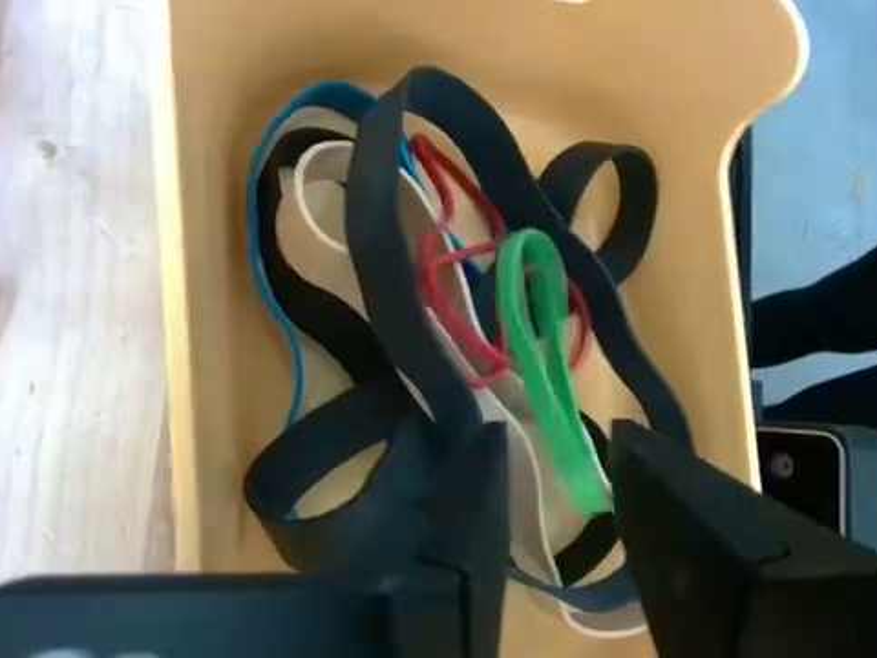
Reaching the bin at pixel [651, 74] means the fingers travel 31 mm to the right, 67 mm up and 80 mm forward.
